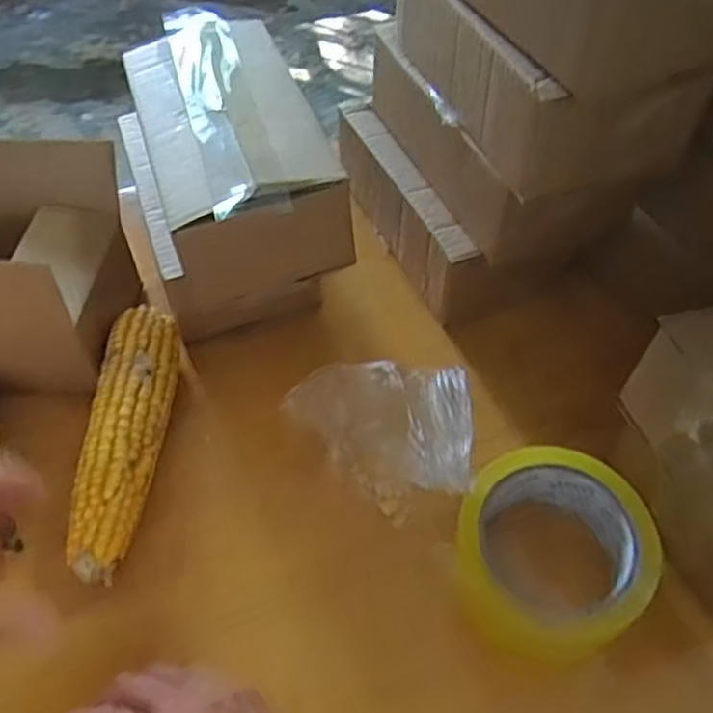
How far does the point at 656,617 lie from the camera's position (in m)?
0.401

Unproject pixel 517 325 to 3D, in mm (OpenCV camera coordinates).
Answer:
(121, -24, 524)

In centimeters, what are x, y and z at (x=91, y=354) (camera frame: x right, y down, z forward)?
(-17.6, -0.2, 46.4)

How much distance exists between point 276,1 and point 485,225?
2063 millimetres

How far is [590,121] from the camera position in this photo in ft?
1.195

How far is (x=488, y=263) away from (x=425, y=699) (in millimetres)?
268

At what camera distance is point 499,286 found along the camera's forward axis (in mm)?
496

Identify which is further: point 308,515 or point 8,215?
point 8,215

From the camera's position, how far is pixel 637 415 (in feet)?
1.278

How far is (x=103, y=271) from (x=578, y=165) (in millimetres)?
319

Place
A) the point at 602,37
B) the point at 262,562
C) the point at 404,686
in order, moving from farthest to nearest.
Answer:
the point at 262,562
the point at 404,686
the point at 602,37

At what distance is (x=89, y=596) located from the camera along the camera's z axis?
412 mm

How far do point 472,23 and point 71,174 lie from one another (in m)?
0.299

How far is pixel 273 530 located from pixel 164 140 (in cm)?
25.6

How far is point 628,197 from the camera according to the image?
46.0cm

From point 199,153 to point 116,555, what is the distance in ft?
0.791

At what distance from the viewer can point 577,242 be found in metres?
0.496

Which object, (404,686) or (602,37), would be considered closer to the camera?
(602,37)

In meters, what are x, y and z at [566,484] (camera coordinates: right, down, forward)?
(0.125, 0.076, 0.423)

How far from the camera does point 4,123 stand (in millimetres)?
1806

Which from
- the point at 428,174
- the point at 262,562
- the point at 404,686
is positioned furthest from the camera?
the point at 428,174

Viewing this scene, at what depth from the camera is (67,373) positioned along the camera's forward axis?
469 mm

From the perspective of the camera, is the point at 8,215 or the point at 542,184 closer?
the point at 542,184
